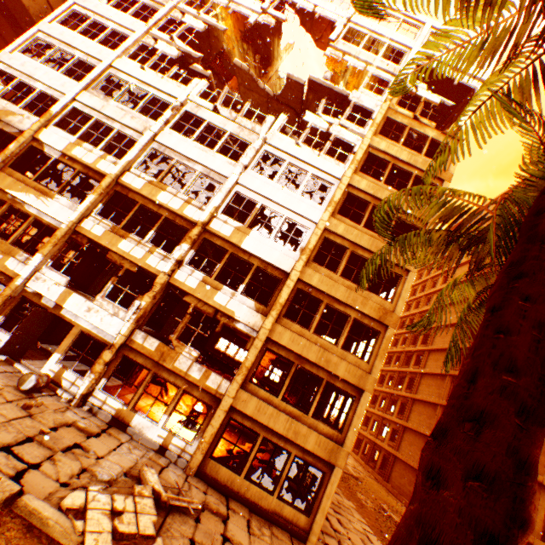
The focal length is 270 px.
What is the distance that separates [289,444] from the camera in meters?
10.6

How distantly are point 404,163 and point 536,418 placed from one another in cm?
1689

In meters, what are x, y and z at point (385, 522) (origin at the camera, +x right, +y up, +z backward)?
(6.61, -14.64, -15.96)

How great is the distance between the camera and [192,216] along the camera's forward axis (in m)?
13.1

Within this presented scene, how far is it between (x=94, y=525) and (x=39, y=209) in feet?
42.1

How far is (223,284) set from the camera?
12.3 m

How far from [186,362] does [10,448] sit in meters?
5.37

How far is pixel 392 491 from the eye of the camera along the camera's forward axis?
86.1 feet

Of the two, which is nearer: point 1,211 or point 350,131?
point 1,211

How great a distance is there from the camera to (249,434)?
18.5 meters

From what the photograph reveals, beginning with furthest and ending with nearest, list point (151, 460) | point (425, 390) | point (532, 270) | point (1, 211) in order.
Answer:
point (425, 390) → point (1, 211) → point (151, 460) → point (532, 270)

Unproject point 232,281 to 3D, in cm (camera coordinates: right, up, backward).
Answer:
(-319, -71, -2152)

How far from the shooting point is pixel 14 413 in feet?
25.5

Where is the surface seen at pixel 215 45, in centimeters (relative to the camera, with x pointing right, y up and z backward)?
(-381, 1528, -1834)

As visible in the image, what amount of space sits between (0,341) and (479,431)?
15.4 meters

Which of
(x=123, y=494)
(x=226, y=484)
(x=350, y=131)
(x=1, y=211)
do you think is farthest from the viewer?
(x=350, y=131)

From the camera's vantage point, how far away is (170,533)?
665 centimetres

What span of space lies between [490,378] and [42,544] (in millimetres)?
7772

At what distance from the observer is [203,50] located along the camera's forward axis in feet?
63.0

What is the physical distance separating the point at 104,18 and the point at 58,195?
12527mm

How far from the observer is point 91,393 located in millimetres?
10570

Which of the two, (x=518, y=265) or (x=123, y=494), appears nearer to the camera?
(x=518, y=265)
